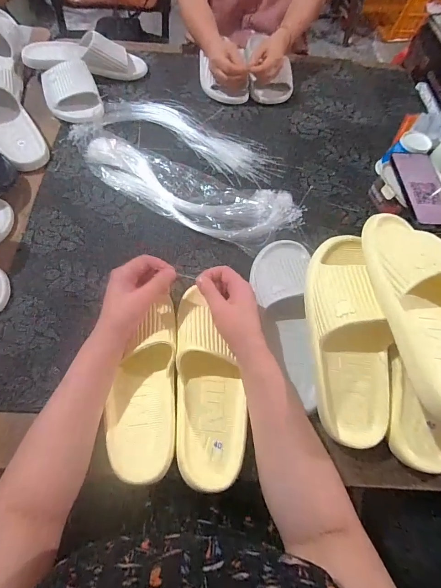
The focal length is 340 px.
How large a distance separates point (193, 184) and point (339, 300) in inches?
13.74

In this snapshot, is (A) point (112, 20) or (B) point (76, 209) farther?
(A) point (112, 20)

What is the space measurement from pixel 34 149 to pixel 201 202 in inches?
13.56

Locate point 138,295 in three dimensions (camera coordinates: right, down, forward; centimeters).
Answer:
(-10.6, -0.1, 42.7)

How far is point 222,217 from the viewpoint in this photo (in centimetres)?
60.6

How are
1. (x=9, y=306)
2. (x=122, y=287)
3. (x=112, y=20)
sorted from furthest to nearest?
(x=112, y=20) → (x=9, y=306) → (x=122, y=287)

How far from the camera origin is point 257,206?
604 millimetres

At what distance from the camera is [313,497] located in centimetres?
41.3

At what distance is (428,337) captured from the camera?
412 mm

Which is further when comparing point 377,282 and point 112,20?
point 112,20

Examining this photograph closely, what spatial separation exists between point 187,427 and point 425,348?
0.291m

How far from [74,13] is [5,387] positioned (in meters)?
2.283

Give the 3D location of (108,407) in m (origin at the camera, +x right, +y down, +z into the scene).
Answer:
(-0.146, 0.143, 0.448)

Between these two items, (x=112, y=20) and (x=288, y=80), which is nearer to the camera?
(x=288, y=80)

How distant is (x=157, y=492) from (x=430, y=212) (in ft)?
1.990

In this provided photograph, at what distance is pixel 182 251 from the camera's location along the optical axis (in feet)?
1.905

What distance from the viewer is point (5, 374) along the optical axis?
0.461 meters

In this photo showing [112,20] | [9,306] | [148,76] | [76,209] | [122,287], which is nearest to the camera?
[122,287]

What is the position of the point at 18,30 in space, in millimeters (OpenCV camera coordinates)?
(-476, -620, 688)

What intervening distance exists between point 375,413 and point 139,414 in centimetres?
29.7

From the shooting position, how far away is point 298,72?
0.851 m

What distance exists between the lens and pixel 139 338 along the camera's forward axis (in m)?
0.454

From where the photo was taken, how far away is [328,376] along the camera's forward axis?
0.467 metres
